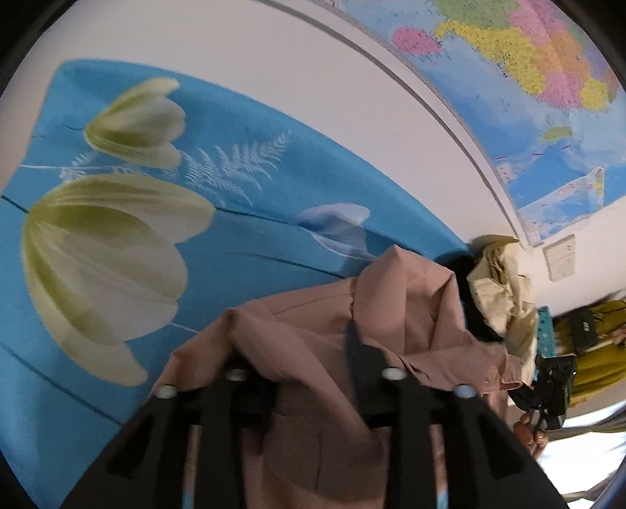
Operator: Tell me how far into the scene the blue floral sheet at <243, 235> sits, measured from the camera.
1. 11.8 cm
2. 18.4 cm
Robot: 2
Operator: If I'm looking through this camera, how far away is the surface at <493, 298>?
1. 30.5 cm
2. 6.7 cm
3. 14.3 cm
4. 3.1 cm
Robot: 1
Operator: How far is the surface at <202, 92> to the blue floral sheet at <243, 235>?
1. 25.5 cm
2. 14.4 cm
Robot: 2
